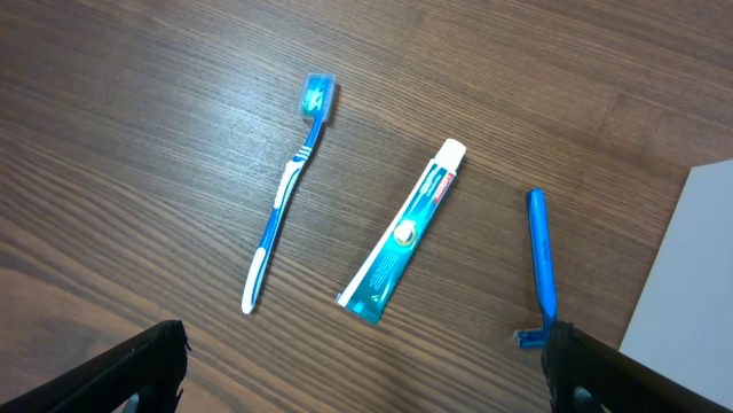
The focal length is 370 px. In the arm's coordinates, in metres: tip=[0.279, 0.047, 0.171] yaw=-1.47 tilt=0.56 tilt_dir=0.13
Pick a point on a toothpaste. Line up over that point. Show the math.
Toothpaste: at (364, 296)
Where the gripper would land: (370, 279)
Offset right in the image ≈ -0.004 m
Offset up in the image ≈ -0.012 m
Image right, in the arm's axes = (cos(yaw), sin(yaw)) = (cos(-1.47), sin(-1.47)) = (0.101, -0.995)
Image up, in the arm's axes = (-sin(yaw), cos(yaw)) = (0.995, 0.101)
Move = offset right * image right + offset up * image up = -0.004 * (0.101, -0.995) + (-0.012) * (0.995, 0.101) = (-0.012, 0.003) m
New position = tip + move = (0.279, 0.047) + (-0.012, 0.003) = (0.267, 0.050) m
Distance to move = sqrt((-0.012)^2 + 0.003^2) = 0.012 m
Lined up to begin with (within 0.02 m)? 0.012 < 0.02, so yes
